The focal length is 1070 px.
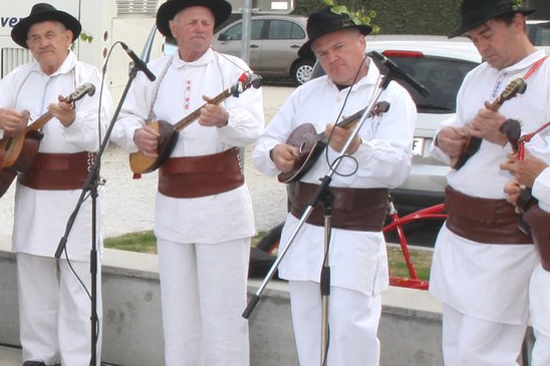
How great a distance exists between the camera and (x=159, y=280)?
5.54 m

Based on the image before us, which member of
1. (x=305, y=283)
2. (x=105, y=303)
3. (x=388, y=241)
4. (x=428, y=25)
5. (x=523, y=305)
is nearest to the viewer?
(x=523, y=305)

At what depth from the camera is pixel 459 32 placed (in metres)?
4.05

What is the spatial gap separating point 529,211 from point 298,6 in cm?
2471

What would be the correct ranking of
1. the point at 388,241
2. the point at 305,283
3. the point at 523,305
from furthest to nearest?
1. the point at 388,241
2. the point at 305,283
3. the point at 523,305

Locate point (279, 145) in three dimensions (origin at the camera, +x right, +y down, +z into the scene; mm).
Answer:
(19, -157, 4543)

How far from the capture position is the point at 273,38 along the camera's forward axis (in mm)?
22373

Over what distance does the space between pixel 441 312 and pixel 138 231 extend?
13.0ft

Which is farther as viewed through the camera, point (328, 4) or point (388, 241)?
point (388, 241)

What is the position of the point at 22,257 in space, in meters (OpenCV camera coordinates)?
(-1.31, 0.39, 5.57)

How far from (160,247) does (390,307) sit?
3.91ft

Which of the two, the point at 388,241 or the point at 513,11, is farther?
the point at 388,241

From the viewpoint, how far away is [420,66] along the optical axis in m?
7.58

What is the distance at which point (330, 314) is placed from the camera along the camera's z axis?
4.56 meters

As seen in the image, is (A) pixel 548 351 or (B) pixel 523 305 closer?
(A) pixel 548 351

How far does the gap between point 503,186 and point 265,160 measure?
1.16 m

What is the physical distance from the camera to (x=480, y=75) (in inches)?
163

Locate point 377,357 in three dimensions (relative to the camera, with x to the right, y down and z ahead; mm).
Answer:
(439, 745, 4542)

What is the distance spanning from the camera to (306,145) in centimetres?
448

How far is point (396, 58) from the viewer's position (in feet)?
25.0

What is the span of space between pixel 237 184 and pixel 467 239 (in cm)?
146

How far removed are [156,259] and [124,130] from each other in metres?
0.99

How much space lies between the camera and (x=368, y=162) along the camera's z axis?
429 centimetres
